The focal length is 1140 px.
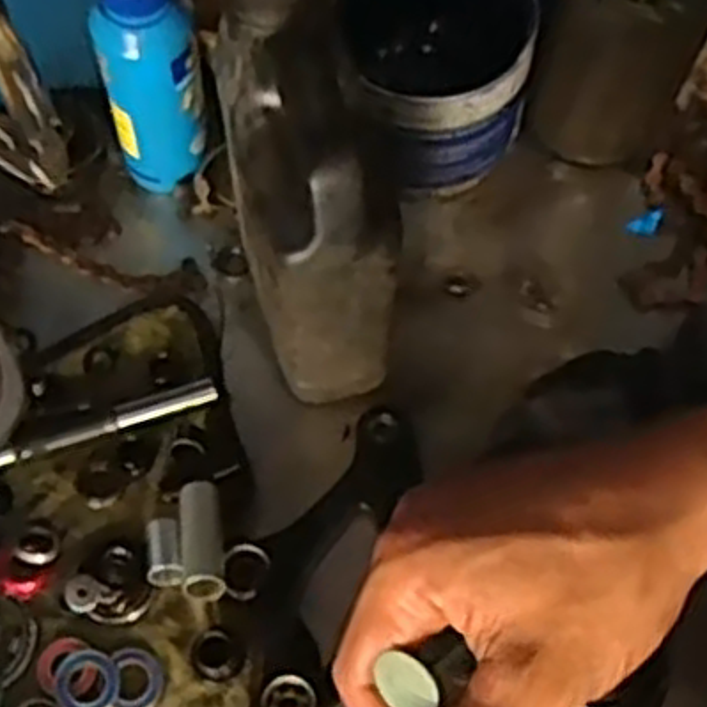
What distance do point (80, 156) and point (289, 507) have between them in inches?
9.16

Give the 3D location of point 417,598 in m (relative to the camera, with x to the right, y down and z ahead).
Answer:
(0.019, 0.072, 0.336)

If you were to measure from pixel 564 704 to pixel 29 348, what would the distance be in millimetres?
361

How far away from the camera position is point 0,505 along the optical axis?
546 millimetres

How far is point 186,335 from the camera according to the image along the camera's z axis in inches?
23.32

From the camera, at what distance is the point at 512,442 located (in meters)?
0.541

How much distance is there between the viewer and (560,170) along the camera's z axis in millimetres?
644

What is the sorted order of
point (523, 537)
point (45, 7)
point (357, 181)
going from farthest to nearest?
1. point (45, 7)
2. point (357, 181)
3. point (523, 537)

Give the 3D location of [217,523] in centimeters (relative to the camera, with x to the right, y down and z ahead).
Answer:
(-6.4, 8.0, 53.0)

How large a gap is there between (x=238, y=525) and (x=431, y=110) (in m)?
0.220

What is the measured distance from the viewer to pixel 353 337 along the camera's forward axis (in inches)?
20.03

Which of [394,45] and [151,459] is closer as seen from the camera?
[151,459]

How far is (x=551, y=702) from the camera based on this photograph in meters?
0.322

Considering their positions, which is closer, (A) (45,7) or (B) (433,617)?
(B) (433,617)

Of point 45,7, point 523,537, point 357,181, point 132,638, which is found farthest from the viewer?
point 45,7

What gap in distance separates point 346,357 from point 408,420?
0.057m

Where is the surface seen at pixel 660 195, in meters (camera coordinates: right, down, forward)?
(0.163, -0.084, 0.633)

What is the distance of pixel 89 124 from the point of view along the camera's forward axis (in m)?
0.625

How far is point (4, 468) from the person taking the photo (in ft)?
1.811

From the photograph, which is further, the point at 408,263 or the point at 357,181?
the point at 408,263

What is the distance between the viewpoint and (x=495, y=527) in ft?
1.089

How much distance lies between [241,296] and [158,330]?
4.8cm

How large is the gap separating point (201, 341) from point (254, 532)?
0.356ft
